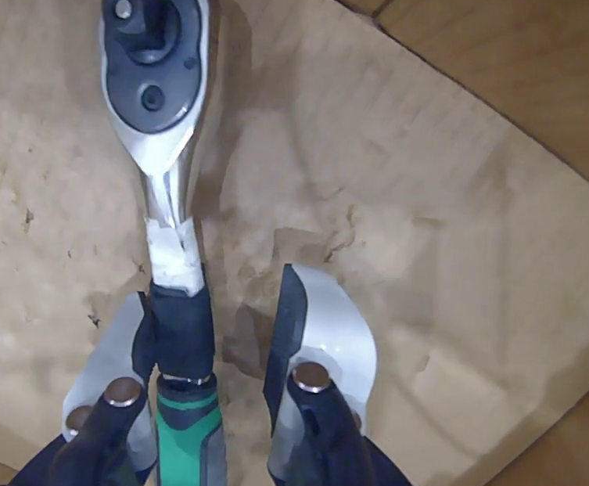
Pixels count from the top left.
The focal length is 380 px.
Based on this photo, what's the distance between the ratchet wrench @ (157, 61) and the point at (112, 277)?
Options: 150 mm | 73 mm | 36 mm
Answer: 73 mm
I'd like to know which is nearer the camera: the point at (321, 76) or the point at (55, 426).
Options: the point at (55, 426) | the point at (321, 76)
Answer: the point at (321, 76)
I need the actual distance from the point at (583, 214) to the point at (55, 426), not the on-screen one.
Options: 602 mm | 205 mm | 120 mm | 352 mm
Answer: 205 mm
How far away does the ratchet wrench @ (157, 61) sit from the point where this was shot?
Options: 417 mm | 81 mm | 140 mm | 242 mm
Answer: 81 mm
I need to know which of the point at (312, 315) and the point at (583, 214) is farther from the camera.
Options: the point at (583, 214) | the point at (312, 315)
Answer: the point at (583, 214)
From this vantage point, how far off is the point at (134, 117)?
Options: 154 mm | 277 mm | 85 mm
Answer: 85 mm
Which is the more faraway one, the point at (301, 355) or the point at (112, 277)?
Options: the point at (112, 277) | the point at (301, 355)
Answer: the point at (112, 277)
